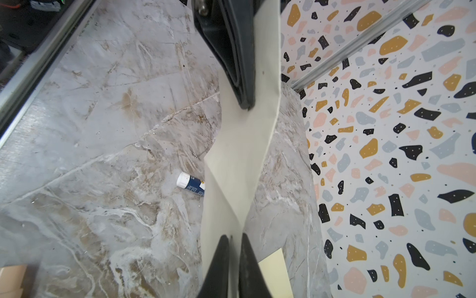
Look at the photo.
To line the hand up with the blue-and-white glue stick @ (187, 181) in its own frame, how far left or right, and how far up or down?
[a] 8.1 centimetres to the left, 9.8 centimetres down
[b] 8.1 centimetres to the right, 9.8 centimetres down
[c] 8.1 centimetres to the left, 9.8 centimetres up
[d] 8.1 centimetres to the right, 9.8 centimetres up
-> [a]
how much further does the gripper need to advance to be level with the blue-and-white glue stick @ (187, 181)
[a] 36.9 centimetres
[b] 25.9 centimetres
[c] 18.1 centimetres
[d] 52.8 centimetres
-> [c]
